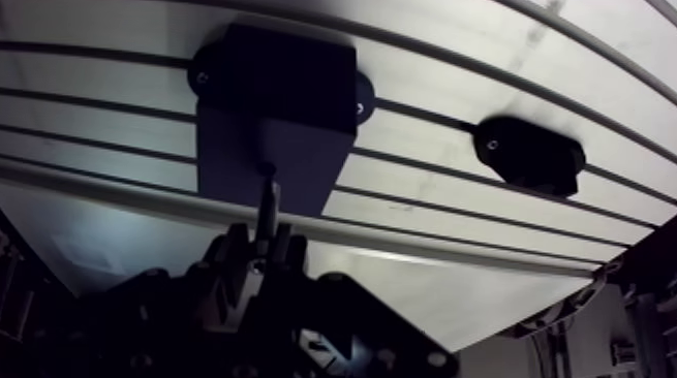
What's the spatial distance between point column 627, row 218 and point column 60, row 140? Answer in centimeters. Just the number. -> 58.9
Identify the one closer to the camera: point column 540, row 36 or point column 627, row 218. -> point column 540, row 36
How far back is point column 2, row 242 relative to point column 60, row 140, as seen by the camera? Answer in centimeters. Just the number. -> 261.5
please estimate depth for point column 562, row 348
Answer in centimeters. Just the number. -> 214.9
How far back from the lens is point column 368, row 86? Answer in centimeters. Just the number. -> 23.7
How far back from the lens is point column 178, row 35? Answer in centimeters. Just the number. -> 21.1
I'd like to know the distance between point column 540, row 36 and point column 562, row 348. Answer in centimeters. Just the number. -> 263.3
